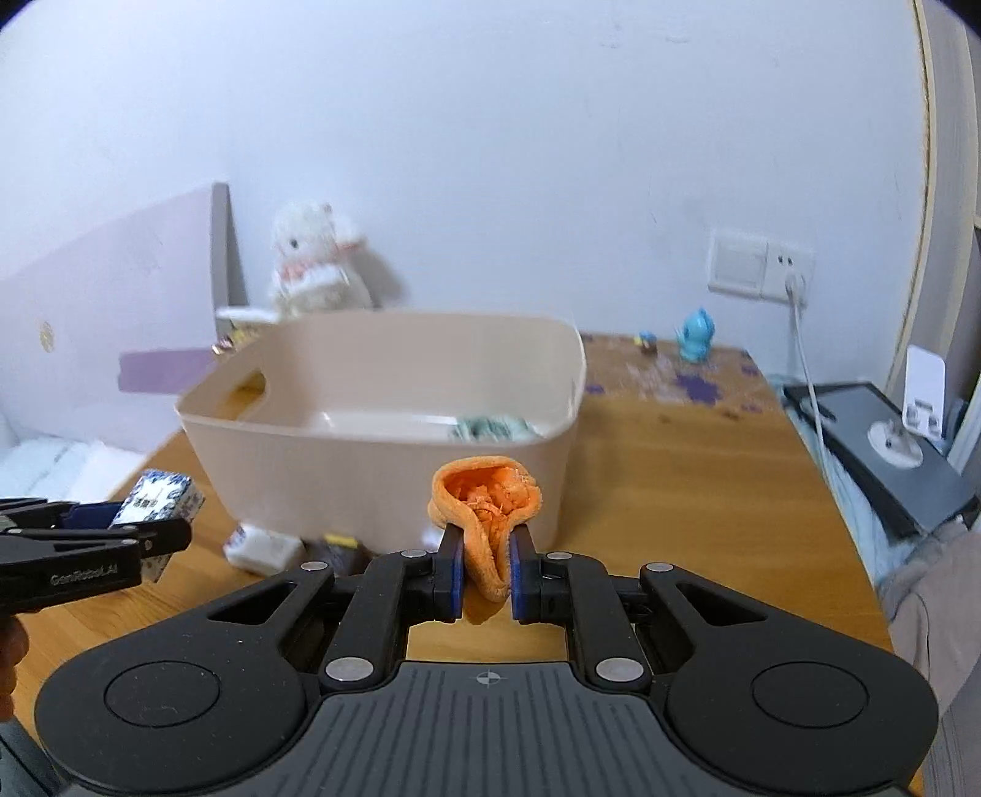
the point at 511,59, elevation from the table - 40.7 centimeters
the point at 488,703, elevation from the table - 19.3 centimeters
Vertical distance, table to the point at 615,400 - 0.0 centimeters
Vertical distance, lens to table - 25.0 centimeters
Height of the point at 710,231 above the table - 17.1 centimeters
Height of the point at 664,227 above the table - 16.8 centimeters
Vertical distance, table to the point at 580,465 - 0.0 centimeters
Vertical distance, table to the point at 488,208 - 18.3 centimeters
